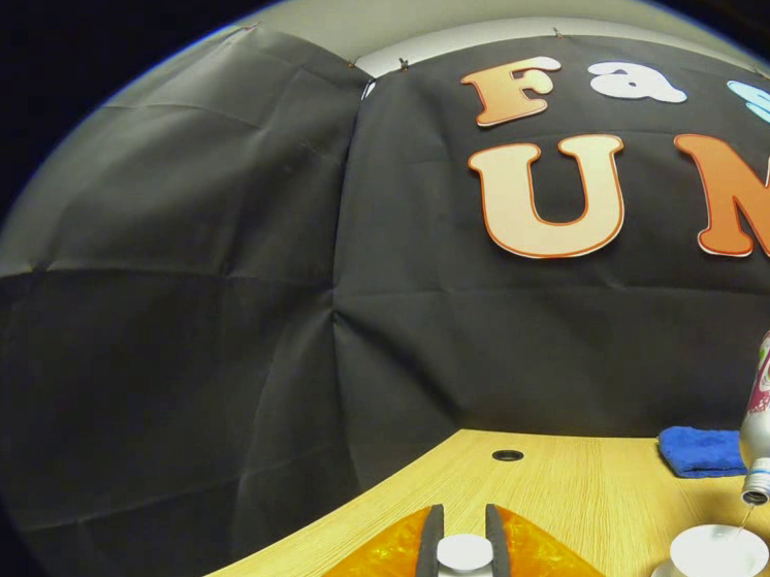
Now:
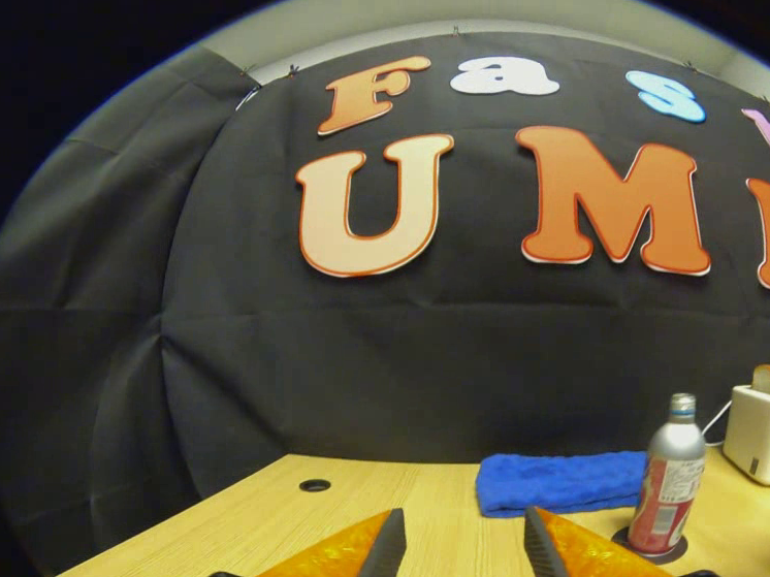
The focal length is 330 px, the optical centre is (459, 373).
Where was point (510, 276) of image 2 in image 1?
[688, 265]
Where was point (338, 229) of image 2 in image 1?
[526, 215]
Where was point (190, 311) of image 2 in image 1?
[364, 286]
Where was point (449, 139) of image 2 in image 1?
[618, 140]
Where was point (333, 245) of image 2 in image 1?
[523, 229]
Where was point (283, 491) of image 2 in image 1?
[478, 462]
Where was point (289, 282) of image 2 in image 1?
[476, 262]
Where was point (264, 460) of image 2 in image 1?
[439, 435]
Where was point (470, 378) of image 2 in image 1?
[656, 357]
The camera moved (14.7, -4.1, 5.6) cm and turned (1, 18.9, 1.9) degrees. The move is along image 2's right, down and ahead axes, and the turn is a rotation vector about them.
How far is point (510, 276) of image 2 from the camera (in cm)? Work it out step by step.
In image 1: (688, 265)
Lens distortion: too large to triangulate
Estimated depth ≈ 50.7 cm
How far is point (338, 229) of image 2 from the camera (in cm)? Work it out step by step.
In image 1: (526, 215)
Lens distortion: too large to triangulate
Estimated depth ≈ 51.3 cm
